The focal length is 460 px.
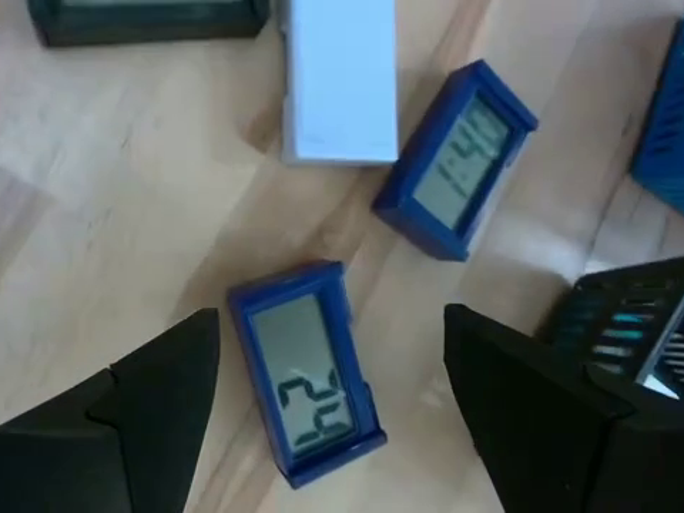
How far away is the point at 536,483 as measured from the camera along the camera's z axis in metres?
0.076

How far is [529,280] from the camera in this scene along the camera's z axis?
0.643ft

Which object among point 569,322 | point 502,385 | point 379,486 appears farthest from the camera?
point 569,322

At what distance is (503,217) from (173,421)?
15.2cm

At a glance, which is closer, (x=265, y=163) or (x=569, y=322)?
(x=265, y=163)

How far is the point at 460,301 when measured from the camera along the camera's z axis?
0.181m

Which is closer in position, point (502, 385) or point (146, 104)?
point (502, 385)

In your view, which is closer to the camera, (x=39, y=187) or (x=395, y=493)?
(x=39, y=187)

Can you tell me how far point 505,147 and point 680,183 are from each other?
0.281 feet

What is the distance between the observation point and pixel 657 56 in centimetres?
22.6

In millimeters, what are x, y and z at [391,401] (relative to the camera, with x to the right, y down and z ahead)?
(17, 52, 170)

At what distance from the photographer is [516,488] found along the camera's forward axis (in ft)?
0.271

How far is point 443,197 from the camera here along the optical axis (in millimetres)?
162

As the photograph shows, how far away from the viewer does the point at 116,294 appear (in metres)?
0.128

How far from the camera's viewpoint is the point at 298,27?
0.133m

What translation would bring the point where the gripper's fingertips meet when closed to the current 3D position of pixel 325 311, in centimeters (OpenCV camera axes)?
(-0.5, -0.1, 3.5)

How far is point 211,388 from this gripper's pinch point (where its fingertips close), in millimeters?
32

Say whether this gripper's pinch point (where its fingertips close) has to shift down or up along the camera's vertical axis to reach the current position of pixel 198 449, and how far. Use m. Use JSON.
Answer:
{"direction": "down", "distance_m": 0.020}

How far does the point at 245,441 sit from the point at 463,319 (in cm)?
8.7

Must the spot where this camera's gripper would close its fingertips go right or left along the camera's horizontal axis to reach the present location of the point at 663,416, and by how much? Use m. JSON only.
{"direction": "right", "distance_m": 0.040}

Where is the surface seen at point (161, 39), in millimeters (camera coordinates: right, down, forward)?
(-51, -61, 126)

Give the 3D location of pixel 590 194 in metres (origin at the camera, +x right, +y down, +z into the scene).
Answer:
(0.106, -0.027, 0.209)

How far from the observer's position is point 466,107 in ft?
0.535

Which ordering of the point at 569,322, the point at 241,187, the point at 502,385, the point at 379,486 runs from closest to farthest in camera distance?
the point at 502,385 → the point at 241,187 → the point at 379,486 → the point at 569,322

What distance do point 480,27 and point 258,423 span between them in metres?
0.165

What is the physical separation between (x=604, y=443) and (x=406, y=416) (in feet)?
0.383
